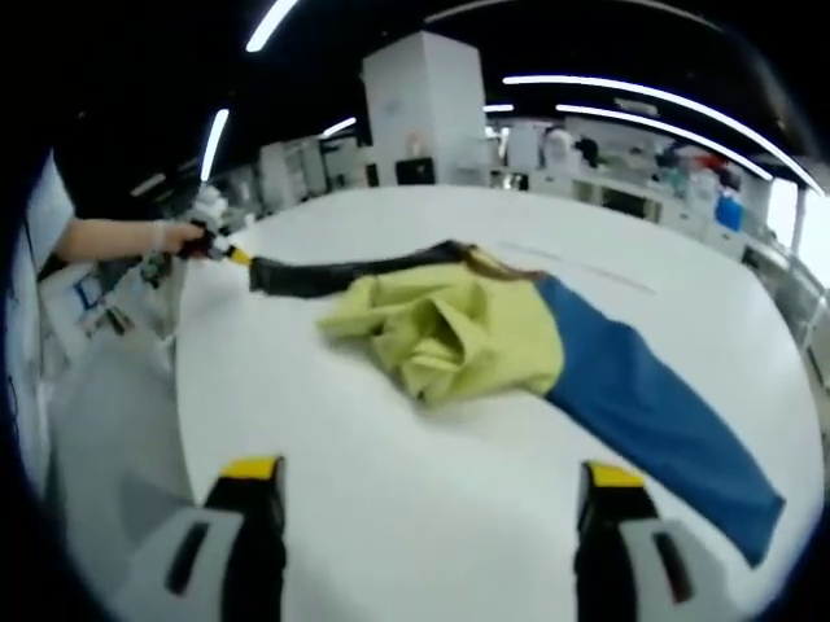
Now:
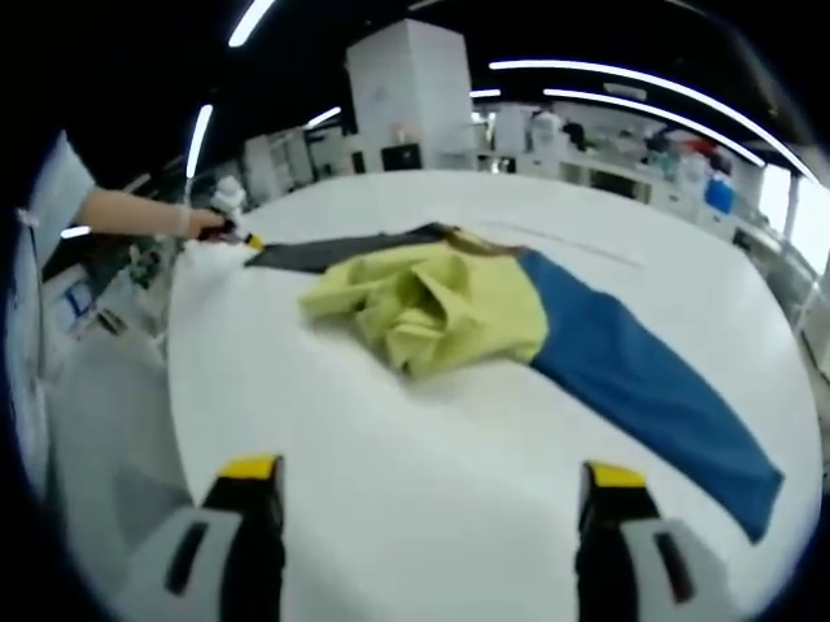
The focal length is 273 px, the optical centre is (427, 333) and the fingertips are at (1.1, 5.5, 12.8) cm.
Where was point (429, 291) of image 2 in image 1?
[447, 322]
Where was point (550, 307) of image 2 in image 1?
[567, 337]
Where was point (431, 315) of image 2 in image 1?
[448, 346]
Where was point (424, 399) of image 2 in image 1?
[438, 426]
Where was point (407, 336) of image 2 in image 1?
[424, 367]
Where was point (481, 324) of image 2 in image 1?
[498, 355]
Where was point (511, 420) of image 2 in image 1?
[524, 452]
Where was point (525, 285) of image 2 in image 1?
[543, 314]
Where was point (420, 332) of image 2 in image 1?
[437, 364]
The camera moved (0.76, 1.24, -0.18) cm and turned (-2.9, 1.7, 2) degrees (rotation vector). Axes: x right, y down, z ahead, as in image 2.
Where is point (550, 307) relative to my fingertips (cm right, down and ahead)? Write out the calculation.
Same point in image 1: (567, 337)
Lens distortion: too large to triangulate
Estimated depth ≈ 25.4 cm
Right of the camera ≈ 12.4 cm
Down from the camera ≈ -2.7 cm
From the fingertips = (right, down, depth) − fingertips = (12.4, -2.7, 25.4) − (1.1, 5.5, 12.8) = (11.3, -8.2, 12.6) cm
Would closing now pinch that exact spot? no
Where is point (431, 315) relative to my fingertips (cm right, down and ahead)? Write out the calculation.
Same point in image 1: (448, 346)
Lens distortion: small
With the camera's turn undone = (448, 346) rotated by (2.9, -1.7, -2) degrees = (440, 332)
Shift in y = 332 − 315 = 17 px
Pixels from centre = 332 − 333 = -1 px
Depth = (focal length × move down − pixels from centre × move ahead) ÷ shift = (273 × 1.24 − (-1) × (-0.18)) ÷ 17 = (338.52 − 0.18) ÷ 17 = 338.34 ÷ 17 = 19.9 cm
Right of the camera = (x − centre x) × depth ÷ focal length = (431 − 427) × 19.9 ÷ 273 = 0.3 cm
Down from the camera = (y − centre y) × depth ÷ focal length = (315 − 333) × 19.9 ÷ 273 = -1.3 cm
From the fingertips = (right, down, depth) − fingertips = (0.3, -1.3, 19.9) − (1.1, 5.5, 12.8) = (-0.8, -6.8, 7.1) cm
Would closing now pinch that exact spot? no
